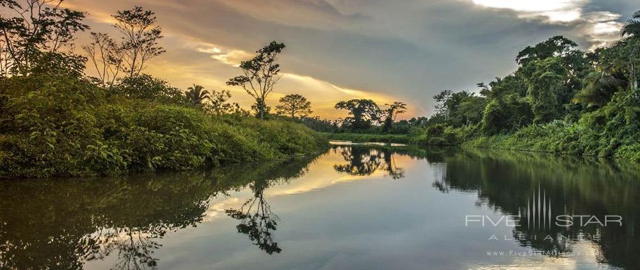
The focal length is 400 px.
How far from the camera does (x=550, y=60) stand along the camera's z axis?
39.6 meters

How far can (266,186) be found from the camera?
11.1 meters

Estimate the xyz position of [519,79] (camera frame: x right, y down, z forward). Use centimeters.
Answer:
(2555, -709, 5166)

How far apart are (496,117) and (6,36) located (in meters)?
44.1

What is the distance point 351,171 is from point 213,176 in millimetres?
5865

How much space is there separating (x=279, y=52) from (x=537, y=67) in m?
26.4

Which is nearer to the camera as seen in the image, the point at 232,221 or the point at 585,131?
the point at 232,221

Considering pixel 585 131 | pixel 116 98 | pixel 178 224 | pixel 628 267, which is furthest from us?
pixel 585 131

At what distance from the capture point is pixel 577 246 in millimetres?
5301

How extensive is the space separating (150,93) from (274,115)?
832 inches

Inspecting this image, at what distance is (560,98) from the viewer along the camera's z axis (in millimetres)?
39438

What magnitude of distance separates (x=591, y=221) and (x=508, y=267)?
3288mm

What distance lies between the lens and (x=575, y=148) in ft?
92.5

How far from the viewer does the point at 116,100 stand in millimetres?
15078

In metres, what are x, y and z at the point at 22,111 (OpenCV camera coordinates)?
(-7.39, -0.58, 10.02)

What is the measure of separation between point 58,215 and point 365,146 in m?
42.9

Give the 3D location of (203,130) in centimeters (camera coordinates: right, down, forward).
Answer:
(-441, -18, 1530)

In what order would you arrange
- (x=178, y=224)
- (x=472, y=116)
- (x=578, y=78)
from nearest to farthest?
(x=178, y=224) → (x=578, y=78) → (x=472, y=116)

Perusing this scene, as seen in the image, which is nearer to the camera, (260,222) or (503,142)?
(260,222)

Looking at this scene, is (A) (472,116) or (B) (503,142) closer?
(B) (503,142)

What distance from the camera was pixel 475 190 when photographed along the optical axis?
1077 cm

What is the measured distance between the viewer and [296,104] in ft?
217

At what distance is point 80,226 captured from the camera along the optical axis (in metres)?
5.97
